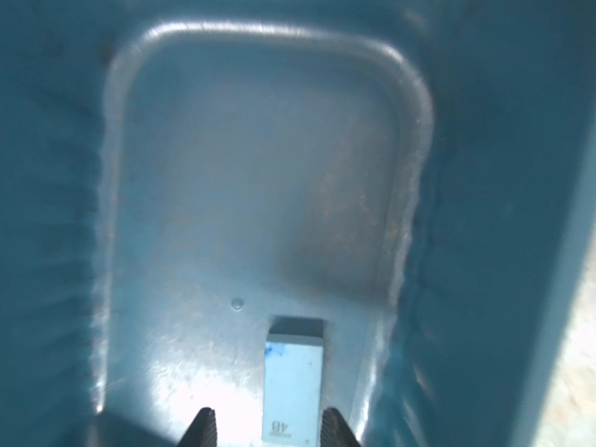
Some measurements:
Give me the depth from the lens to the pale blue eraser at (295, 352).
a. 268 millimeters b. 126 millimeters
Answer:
b
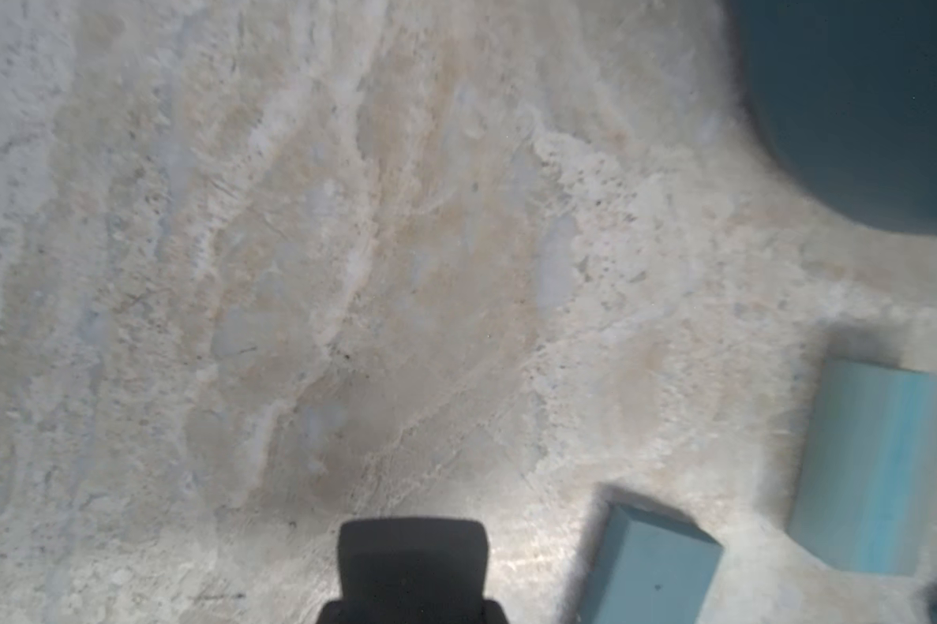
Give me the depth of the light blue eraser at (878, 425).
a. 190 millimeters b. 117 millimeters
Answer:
b
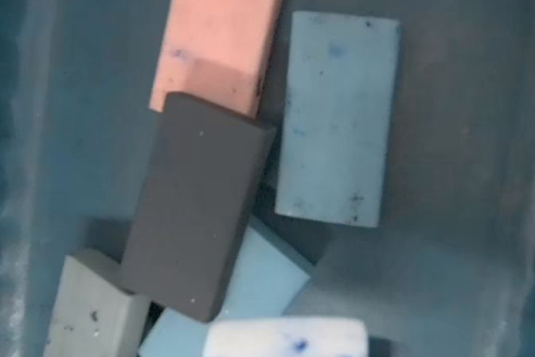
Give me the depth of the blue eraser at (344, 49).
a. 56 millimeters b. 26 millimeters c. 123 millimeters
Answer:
c
